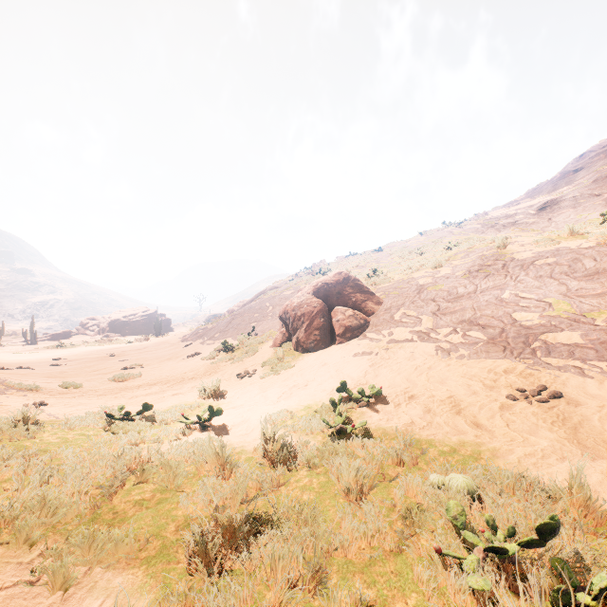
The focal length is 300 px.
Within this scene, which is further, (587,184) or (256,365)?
(587,184)

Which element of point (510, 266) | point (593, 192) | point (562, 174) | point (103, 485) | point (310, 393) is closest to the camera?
point (103, 485)

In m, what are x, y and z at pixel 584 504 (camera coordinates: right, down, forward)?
(2.31, 1.64, 2.49)

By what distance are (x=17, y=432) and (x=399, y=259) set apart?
56.4 ft

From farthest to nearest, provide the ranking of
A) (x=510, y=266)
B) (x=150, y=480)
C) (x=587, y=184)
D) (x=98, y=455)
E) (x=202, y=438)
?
1. (x=587, y=184)
2. (x=510, y=266)
3. (x=202, y=438)
4. (x=98, y=455)
5. (x=150, y=480)

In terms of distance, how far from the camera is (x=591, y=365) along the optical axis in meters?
5.37

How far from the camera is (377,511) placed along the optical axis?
8.98 ft

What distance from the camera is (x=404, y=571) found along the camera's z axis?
2115mm

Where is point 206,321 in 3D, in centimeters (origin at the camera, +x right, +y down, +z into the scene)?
(-2056, 371, 6419)

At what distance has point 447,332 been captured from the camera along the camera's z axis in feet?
26.2

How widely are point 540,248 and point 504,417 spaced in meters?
7.77

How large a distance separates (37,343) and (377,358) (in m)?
50.5

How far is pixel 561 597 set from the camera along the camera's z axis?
1.75 meters

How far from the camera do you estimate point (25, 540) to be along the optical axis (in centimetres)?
231

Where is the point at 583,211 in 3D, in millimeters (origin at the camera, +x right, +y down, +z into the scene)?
(15496, -5113, 16781)

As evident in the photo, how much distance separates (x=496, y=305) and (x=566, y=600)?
747cm

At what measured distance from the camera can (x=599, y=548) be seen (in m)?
2.10

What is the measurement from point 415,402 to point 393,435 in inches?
49.1

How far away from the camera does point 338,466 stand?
3547 millimetres

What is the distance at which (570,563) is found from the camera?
2016 millimetres

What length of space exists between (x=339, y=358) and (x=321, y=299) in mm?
3168

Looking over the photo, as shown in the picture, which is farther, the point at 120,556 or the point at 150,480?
the point at 150,480

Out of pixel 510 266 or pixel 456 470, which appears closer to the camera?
pixel 456 470
